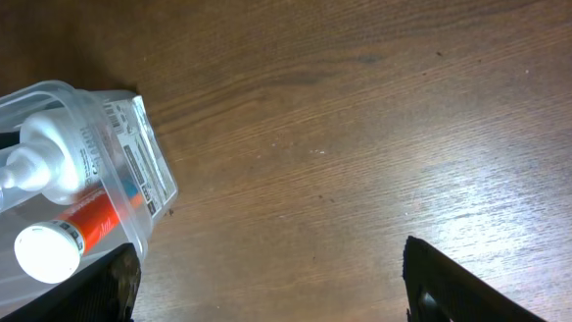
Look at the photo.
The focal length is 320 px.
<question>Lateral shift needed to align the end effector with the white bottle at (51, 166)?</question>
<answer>123 mm left</answer>
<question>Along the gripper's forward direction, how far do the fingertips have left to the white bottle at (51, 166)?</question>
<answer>92 mm</answer>
